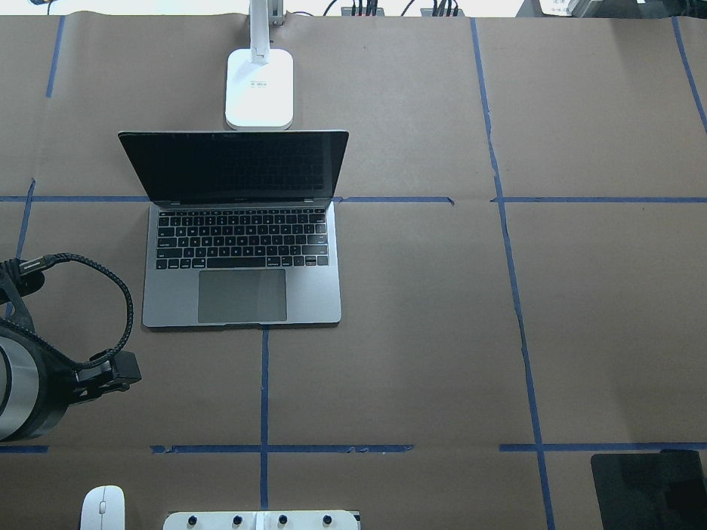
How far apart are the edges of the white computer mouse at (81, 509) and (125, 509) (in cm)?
5.9
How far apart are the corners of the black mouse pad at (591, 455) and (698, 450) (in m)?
0.139
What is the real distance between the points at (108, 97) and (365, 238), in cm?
53.5
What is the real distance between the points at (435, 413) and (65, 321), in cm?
57.8
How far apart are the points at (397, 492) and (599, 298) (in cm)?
44.7
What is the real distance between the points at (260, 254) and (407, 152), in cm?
32.4
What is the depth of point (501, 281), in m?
0.851
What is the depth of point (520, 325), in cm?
82.2
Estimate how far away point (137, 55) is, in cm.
100.6
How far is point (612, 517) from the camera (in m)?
0.733
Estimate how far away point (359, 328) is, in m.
0.820
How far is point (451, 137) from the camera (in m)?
0.944
